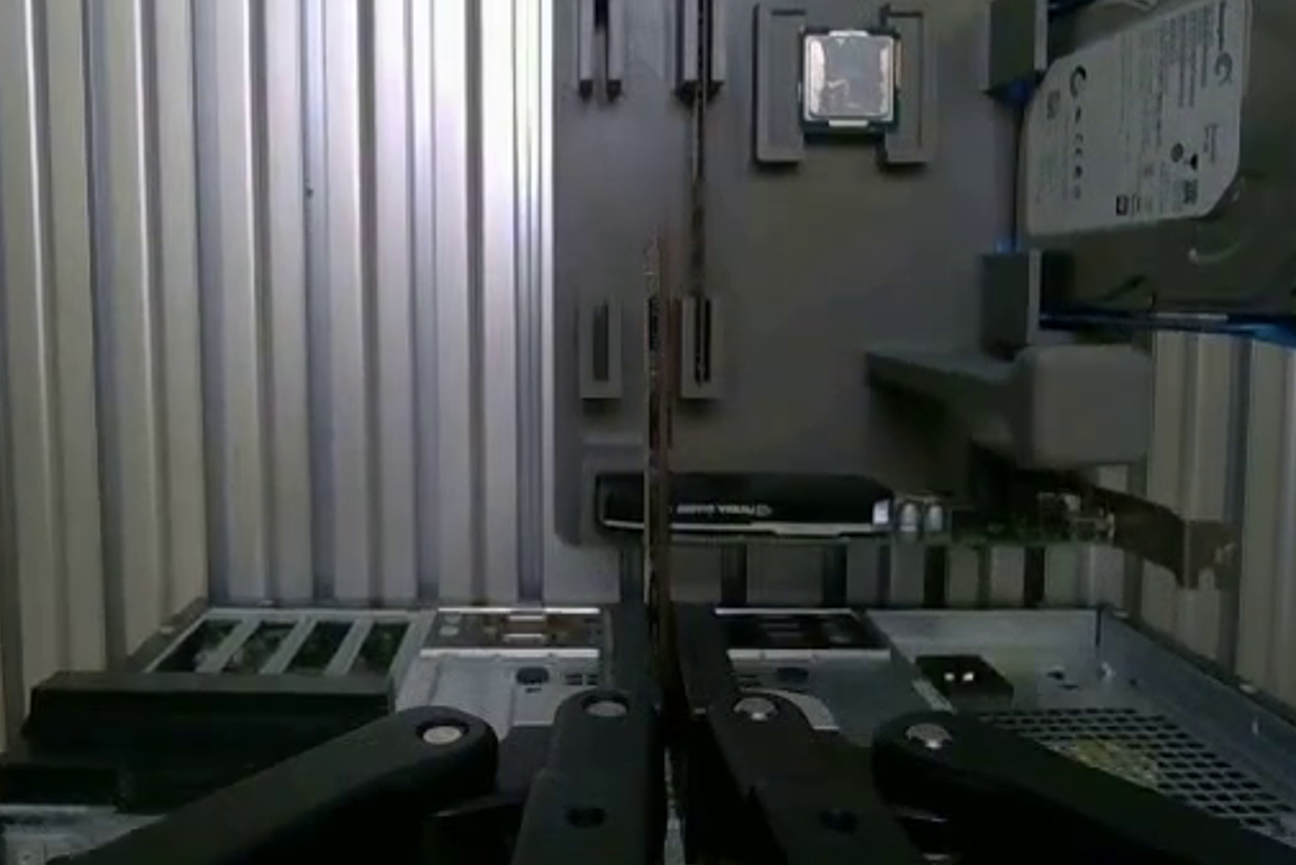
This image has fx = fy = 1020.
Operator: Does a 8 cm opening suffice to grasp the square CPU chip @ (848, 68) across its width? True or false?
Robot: True
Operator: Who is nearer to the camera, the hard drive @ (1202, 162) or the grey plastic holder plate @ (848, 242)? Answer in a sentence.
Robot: Between the grey plastic holder plate @ (848, 242) and the hard drive @ (1202, 162), the nearer to the camera turns out to be the hard drive.
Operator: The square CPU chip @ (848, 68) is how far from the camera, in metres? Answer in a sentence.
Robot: Seen from the camera, the square CPU chip @ (848, 68) lies at a depth of 0.357 m.
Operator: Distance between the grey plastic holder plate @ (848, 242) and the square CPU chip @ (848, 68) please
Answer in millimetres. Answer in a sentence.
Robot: The distance separating the grey plastic holder plate @ (848, 242) and the square CPU chip @ (848, 68) is roughly 62 mm.
